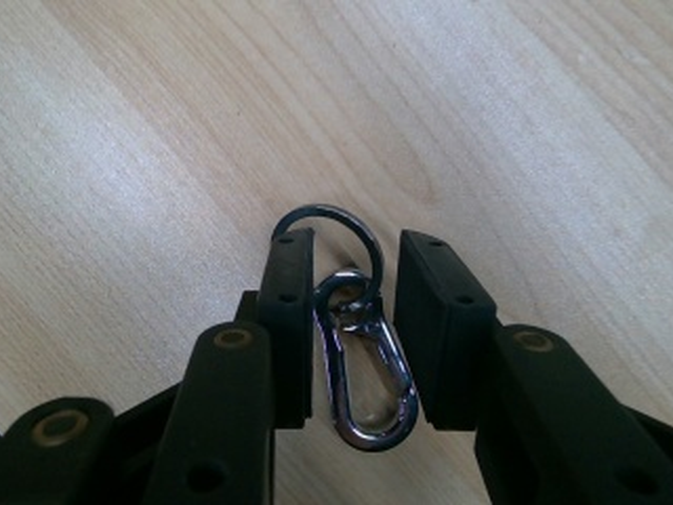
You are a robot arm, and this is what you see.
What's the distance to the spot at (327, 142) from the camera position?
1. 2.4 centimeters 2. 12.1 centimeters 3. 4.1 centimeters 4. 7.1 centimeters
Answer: 2
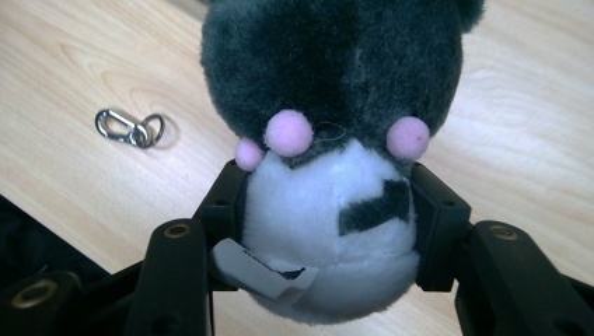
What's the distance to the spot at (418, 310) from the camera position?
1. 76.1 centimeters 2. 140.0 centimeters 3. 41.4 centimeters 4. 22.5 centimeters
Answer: 4
